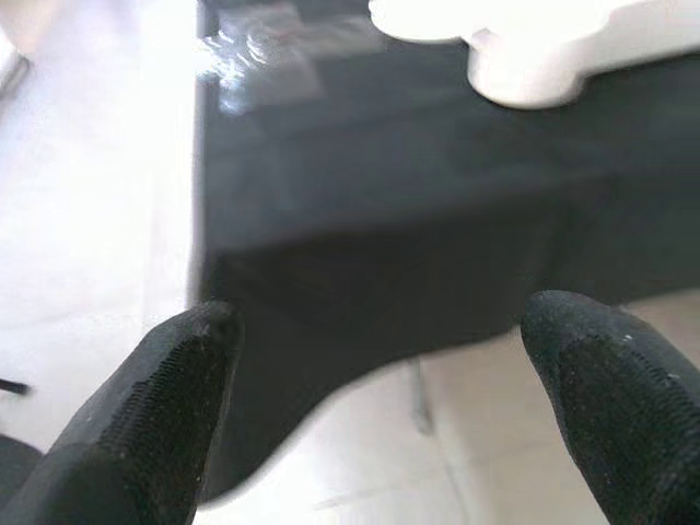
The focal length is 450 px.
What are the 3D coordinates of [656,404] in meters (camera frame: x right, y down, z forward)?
(0.043, 0.019, 0.062)

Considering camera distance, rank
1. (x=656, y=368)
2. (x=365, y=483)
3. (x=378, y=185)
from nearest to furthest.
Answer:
(x=656, y=368) → (x=378, y=185) → (x=365, y=483)

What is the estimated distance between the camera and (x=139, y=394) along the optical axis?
0.215 feet

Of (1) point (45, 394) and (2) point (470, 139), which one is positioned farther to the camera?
(1) point (45, 394)

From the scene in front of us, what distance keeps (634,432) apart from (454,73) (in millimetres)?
335

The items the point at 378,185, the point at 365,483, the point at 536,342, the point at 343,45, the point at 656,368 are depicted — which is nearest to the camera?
the point at 656,368

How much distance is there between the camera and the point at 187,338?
0.259ft

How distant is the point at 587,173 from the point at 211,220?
23.9 centimetres

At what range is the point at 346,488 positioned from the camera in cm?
83.0

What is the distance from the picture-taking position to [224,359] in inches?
3.44

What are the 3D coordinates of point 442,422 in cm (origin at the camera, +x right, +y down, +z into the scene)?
(17.9, 31.6, 89.9)

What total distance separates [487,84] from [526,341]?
254 mm

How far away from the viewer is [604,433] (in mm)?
70

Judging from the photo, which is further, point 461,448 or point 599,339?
point 461,448

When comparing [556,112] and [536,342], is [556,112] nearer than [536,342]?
No

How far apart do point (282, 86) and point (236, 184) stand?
0.114m

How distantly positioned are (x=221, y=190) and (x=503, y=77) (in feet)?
0.656

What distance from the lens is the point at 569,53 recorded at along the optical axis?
0.273 m

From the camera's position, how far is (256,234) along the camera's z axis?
27.2 cm

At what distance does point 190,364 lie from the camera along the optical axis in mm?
76

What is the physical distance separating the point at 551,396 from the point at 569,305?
0.060ft

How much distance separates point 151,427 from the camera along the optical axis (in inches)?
2.48

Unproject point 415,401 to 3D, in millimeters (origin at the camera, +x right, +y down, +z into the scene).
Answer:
(128, 283, 931)
